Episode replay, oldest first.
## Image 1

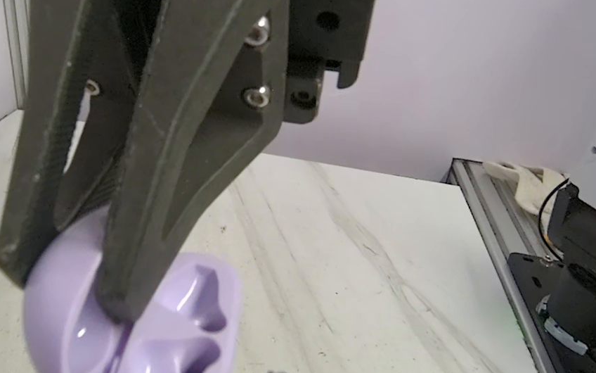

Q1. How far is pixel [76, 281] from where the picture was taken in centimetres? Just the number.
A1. 8.0

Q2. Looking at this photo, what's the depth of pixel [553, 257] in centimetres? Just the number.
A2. 63.2

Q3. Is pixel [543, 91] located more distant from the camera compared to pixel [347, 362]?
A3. Yes

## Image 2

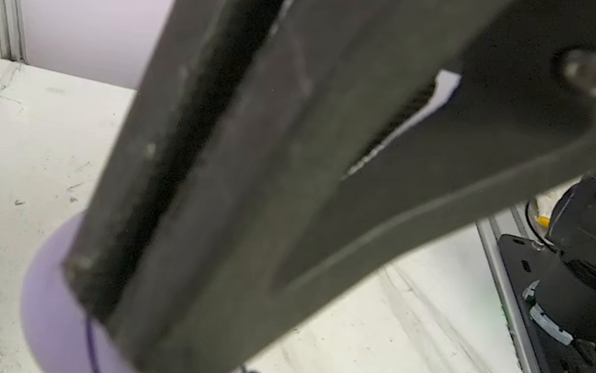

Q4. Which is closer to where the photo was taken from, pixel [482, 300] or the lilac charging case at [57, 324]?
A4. lilac charging case at [57, 324]

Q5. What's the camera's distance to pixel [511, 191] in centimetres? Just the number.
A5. 7.4

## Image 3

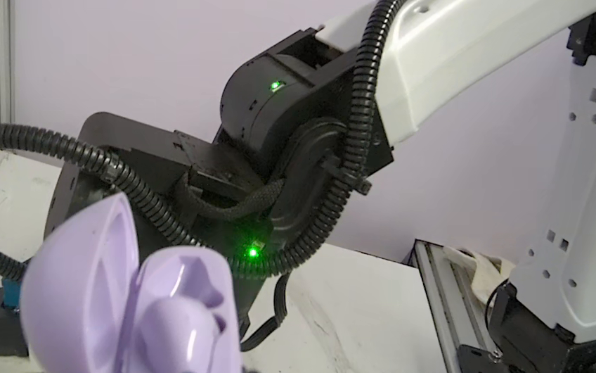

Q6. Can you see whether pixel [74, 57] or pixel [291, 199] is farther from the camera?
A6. pixel [74, 57]

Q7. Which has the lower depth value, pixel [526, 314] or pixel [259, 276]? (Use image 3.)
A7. pixel [259, 276]

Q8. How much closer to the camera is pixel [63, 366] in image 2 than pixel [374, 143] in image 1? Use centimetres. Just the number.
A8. 72.6

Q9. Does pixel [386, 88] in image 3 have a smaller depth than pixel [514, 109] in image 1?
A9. Yes

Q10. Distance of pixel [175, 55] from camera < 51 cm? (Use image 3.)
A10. No

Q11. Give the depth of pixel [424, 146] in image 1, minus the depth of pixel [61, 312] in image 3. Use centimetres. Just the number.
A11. 72.4

